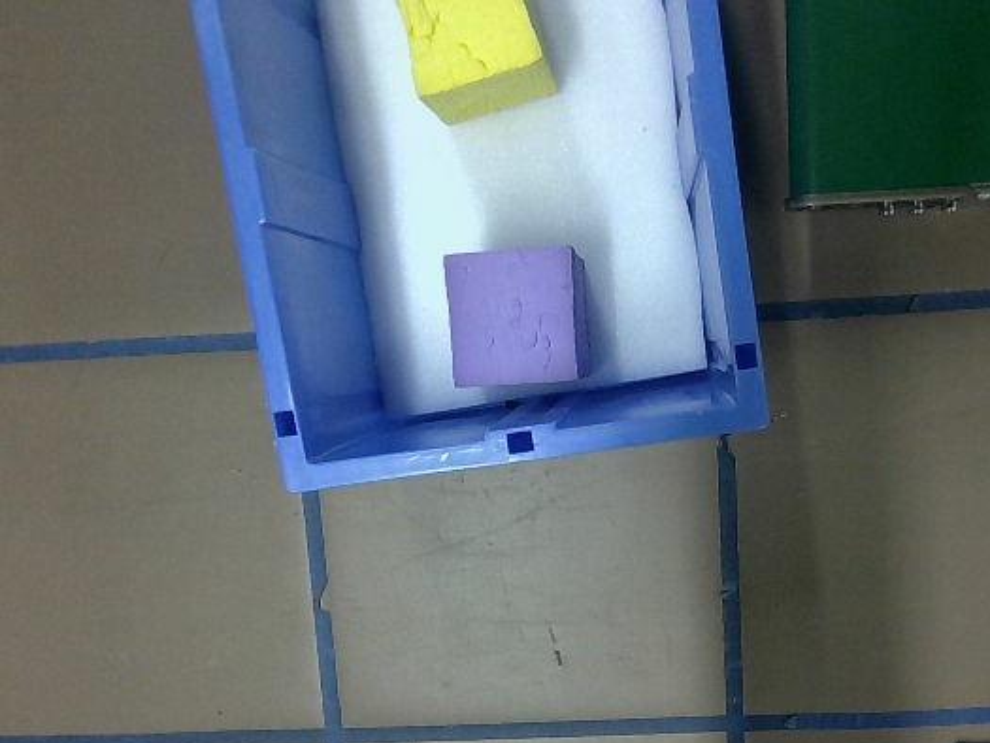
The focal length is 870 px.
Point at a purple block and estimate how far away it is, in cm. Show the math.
Position in the image: (517, 302)
Edge pixels: (513, 249), (523, 383)
Apparent size = √((523 - 513)² + (383 - 249)²) = 134 px
Physical size ≈ 6.0 cm
Depth = focal length · physical size / apparent size = 870 · 6.0 / 134 = 39.0 cm
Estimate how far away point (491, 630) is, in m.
0.52
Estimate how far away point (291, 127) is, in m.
0.39
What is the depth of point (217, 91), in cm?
34.1
